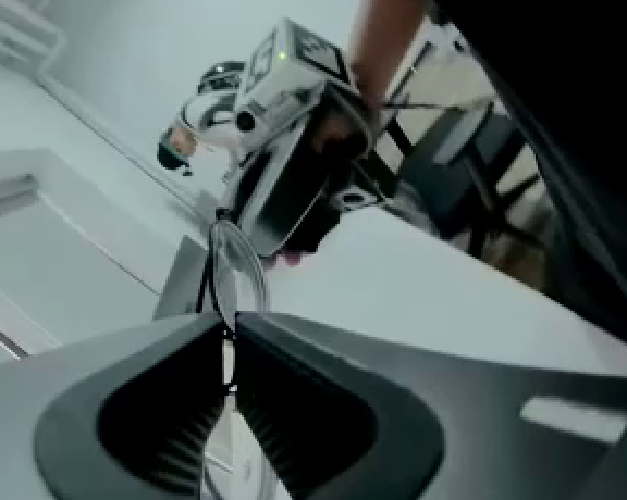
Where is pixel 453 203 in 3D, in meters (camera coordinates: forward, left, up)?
(1.024, -0.439, 0.131)

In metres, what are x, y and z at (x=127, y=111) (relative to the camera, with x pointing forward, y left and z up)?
(2.455, 1.661, 1.200)

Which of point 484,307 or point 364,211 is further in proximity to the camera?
point 364,211

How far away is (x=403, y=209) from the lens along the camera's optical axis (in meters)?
0.950

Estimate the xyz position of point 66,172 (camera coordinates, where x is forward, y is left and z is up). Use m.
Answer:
(1.327, 1.230, 0.336)

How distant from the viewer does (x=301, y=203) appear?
0.204 metres

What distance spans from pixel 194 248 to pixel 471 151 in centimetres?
122.7

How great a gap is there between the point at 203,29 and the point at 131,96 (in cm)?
90.6

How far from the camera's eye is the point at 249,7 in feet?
7.442

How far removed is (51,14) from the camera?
6.149 feet

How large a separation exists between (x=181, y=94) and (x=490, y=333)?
2845 millimetres

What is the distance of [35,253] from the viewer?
1006 millimetres

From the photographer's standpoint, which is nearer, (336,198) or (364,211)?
(336,198)

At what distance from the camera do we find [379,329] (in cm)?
61.8

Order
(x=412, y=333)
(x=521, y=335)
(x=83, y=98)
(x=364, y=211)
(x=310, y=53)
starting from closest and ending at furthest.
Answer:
(x=310, y=53) → (x=521, y=335) → (x=412, y=333) → (x=364, y=211) → (x=83, y=98)

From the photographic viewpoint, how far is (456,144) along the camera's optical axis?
2.863ft

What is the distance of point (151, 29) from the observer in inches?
85.54

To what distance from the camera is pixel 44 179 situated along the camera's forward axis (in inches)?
50.83

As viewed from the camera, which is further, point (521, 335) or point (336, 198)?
point (521, 335)

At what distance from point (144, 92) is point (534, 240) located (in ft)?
9.585

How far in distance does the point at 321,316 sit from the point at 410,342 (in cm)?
27.5

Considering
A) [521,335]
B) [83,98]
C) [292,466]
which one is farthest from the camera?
[83,98]

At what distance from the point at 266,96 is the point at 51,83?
3.284 m
